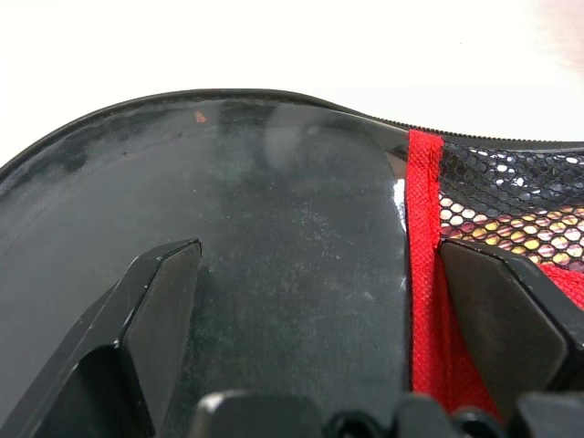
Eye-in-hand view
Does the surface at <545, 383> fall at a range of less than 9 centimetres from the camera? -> Yes
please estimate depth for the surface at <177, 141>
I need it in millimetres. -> Depth: 133 millimetres.
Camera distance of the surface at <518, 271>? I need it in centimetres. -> Its depth is about 7.3 centimetres.
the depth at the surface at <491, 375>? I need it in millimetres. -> It's 78 millimetres away.
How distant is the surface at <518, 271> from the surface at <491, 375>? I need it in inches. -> I'd say 1.0 inches.
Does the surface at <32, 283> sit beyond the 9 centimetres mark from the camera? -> Yes
